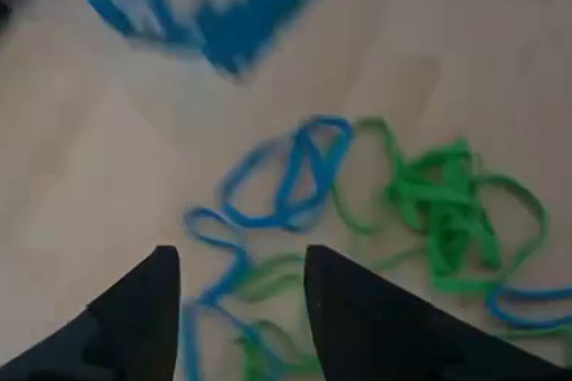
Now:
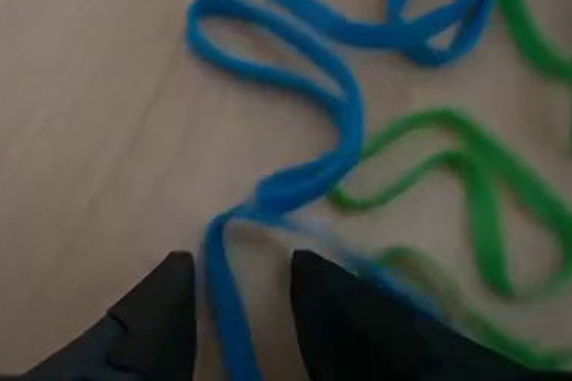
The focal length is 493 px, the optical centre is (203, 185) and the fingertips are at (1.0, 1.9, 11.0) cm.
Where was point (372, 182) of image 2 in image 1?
[257, 288]
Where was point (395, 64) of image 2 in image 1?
[277, 232]
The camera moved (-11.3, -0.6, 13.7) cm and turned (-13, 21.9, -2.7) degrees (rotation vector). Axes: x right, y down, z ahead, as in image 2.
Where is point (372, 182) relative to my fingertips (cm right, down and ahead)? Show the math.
In image 1: (257, 288)
Lens distortion: small
With the camera's turn undone = (257, 288) rotated by (13, -21.9, 2.7) degrees = (63, 173)
Disparity in x = 63 - 372 = -309 px
Pixels from centre = 63 - 203 = -140 px
Depth = (focal length · move right - pixels from centre · move ahead) / disparity = (493 · (-11.3) - (-140) · 13.7) / (-309) = (-5570.9 - (-1918)) / (-309) = -3652.9 / (-309) = 11.8 cm
Right of the camera = (x - centre x) · depth / focal length = (372 - 203) · 11.8 / 493 = 4.0 cm
Down from the camera = (y - centre y) · depth / focal length = (182 - 185) · 11.8 / 493 = -0.1 cm
Offset = (right, down, depth) - fingertips = (4.0, -0.1, 11.8) - (1.0, 1.9, 11.0) = (3.0, -2.0, 0.8) cm
Between the fingers? maybe
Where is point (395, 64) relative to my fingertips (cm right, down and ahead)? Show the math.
In image 1: (277, 232)
Lens distortion: small
With the camera's turn undone = (277, 232) rotated by (13, -21.9, 2.7) degrees = (85, 117)
Disparity in x = 85 - 395 = -310 px
Pixels from centre = 85 - 203 = -118 px
Depth = (focal length · move right - pixels from centre · move ahead) / disparity = (493 · (-11.3) - (-118) · 13.7) / (-310) = (-5570.9 - (-1616.6)) / (-310) = -3954.3 / (-310) = 12.8 cm
Right of the camera = (x - centre x) · depth / focal length = (395 - 203) · 12.8 / 493 = 5.0 cm
Down from the camera = (y - centre y) · depth / focal length = (64 - 185) · 12.8 / 493 = -3.1 cm
Offset = (right, down, depth) - fingertips = (5.0, -3.1, 12.8) - (1.0, 1.9, 11.0) = (4.0, -5.0, 1.8) cm
Between the fingers? no
